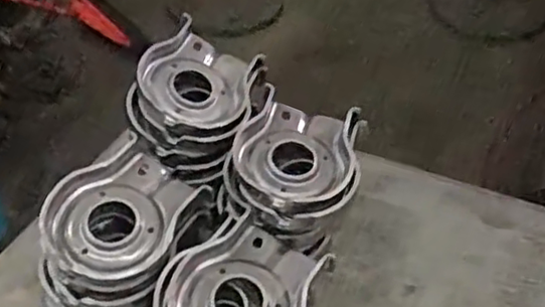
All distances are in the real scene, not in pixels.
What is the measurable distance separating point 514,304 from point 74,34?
1854 millimetres

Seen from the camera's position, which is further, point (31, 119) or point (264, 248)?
point (31, 119)

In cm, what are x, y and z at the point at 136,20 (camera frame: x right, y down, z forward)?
(-49.7, -48.6, 241.1)

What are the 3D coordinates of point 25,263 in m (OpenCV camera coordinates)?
(-0.223, 0.099, 0.603)

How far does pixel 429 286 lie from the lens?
591 millimetres

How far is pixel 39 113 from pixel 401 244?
170.9 cm

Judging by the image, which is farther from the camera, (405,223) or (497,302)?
(405,223)

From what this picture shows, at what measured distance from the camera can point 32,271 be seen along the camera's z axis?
0.597m

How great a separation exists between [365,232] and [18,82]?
1.716m

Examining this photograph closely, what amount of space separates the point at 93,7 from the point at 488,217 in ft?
6.555

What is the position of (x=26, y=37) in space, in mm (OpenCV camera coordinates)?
(-773, -365, 2093)

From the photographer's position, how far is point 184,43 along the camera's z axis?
66.2cm

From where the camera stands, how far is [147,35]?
7.829 feet

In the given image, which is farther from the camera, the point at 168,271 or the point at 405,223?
the point at 405,223

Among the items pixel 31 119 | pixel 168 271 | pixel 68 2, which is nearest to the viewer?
pixel 168 271

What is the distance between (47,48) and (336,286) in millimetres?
1760

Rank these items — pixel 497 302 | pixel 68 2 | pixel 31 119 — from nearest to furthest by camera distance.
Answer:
pixel 497 302 < pixel 31 119 < pixel 68 2

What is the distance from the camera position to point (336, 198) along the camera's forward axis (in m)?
0.532

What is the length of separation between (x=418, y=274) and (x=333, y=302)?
0.286 feet

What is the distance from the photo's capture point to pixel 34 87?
209.8cm

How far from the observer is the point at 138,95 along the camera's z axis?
0.605m

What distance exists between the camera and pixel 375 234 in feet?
2.118

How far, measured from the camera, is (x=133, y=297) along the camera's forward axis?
0.521m
